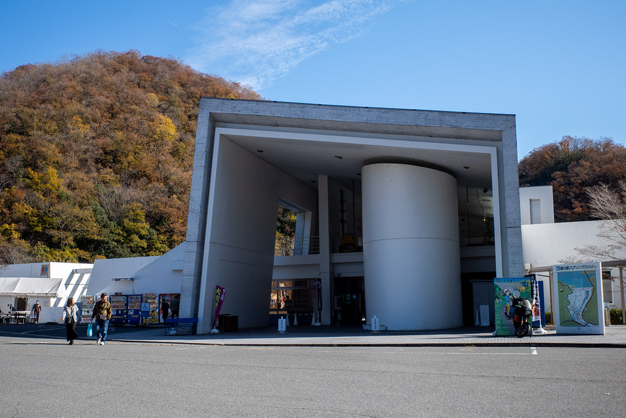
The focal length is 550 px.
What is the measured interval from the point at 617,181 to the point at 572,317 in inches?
1215

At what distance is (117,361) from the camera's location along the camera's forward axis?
35.2 ft

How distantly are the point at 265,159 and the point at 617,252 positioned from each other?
54.9 ft

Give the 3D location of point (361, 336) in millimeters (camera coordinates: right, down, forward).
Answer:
(1587, 4126, 17774)

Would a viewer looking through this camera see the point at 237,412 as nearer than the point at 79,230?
Yes

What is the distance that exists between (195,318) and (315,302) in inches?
365

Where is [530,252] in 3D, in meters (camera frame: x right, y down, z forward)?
(10.46, 2.08, 26.63)

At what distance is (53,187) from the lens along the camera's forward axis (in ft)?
168

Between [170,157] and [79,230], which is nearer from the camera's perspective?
[79,230]

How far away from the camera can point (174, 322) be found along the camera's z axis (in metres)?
19.8

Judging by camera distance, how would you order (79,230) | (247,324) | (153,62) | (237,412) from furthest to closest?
1. (153,62)
2. (79,230)
3. (247,324)
4. (237,412)

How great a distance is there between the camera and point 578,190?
145 ft

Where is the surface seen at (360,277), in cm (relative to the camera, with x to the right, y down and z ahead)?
(259, 374, 2984)

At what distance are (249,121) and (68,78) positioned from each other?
5332cm

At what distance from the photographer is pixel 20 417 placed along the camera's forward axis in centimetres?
547

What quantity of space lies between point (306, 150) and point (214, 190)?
4341 mm

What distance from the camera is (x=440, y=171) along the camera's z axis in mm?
22744

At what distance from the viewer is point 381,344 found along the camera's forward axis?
47.0ft

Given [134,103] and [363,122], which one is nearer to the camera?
[363,122]

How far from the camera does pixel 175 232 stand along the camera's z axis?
54509 millimetres

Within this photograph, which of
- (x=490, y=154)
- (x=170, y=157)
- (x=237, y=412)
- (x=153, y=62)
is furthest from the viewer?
(x=153, y=62)

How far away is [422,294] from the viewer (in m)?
21.1

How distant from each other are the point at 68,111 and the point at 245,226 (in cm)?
4406
